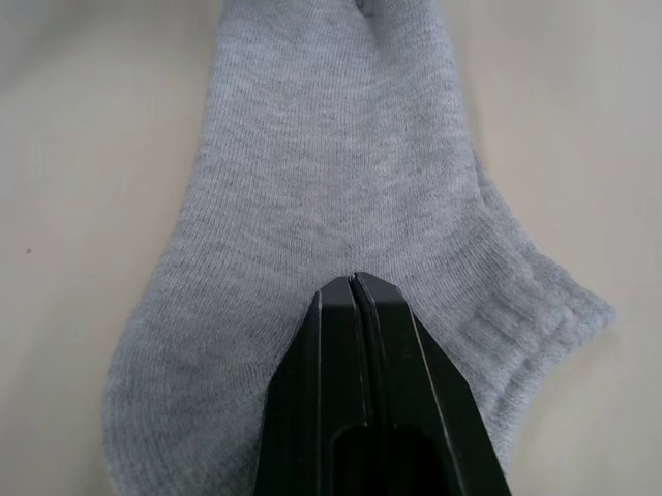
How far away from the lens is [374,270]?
99mm

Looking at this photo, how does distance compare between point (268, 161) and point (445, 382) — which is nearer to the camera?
point (445, 382)

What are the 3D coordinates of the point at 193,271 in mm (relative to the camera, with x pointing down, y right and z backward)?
(6, -29, -88)

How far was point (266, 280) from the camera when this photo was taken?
0.307ft

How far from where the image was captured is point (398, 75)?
0.392 feet

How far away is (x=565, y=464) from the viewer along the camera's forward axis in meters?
0.086

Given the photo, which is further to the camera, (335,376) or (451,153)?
(451,153)

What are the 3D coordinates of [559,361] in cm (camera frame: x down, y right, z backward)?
(2.4, 4.7, -8.1)

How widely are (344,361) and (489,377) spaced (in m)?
0.037

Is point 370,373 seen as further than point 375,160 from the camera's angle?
No

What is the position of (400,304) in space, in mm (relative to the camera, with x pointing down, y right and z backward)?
(11, 13, -73)

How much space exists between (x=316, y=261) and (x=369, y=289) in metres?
0.025

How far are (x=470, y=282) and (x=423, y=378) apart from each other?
0.039 metres

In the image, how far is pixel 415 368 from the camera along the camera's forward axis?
0.063 metres

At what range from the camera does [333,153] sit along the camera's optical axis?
0.367ft

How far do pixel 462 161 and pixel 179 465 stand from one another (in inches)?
3.58

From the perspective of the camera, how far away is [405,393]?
59 mm

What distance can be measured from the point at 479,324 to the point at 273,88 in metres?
0.086

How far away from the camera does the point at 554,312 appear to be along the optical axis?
0.083 meters

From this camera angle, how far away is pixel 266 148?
10.9 centimetres

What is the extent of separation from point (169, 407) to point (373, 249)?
57 millimetres
